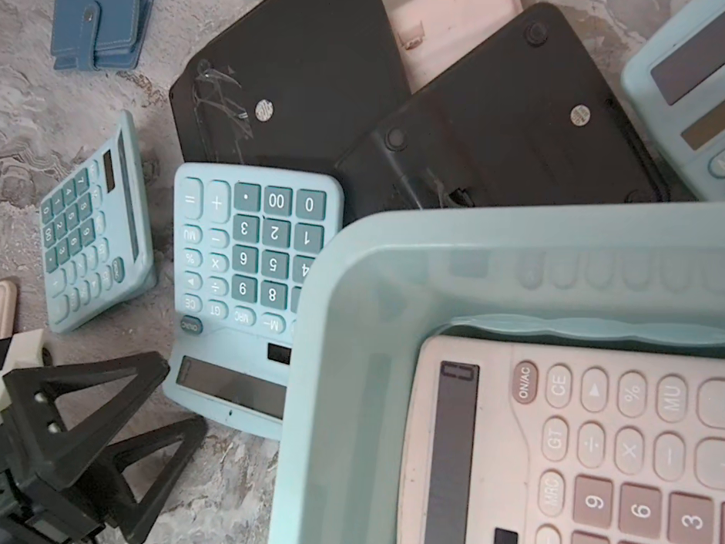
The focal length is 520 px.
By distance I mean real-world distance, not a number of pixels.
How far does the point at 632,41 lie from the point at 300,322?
0.812 feet

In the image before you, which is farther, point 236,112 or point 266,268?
point 236,112

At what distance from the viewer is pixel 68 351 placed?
1.373 ft

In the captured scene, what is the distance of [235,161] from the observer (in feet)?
1.094

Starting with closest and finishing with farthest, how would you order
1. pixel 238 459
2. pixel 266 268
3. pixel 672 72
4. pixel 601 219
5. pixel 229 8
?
pixel 601 219 → pixel 672 72 → pixel 266 268 → pixel 238 459 → pixel 229 8

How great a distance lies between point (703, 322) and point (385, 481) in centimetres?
14.1

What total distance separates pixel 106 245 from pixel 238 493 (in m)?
0.204

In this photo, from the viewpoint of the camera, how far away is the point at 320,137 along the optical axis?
0.312 m

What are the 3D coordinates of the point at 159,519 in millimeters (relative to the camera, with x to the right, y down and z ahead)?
(-145, 164, 349)

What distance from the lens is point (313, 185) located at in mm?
284

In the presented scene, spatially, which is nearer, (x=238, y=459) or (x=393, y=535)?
(x=393, y=535)

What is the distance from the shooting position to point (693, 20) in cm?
24.7

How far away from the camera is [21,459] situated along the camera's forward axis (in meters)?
0.246

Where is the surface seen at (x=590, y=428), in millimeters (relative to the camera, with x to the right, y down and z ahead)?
(96, 63, 217)

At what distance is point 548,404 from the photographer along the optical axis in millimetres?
226

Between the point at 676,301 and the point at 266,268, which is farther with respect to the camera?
the point at 266,268

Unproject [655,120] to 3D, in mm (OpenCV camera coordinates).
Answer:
(137, -65, 254)

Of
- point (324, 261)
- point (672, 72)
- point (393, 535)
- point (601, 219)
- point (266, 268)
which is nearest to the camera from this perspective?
point (601, 219)

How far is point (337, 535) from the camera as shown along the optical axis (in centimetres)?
17.6

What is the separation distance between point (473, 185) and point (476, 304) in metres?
0.064

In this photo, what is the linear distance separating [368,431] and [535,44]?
194 millimetres

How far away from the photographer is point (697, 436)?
8.06 inches

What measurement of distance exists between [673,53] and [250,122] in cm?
22.8
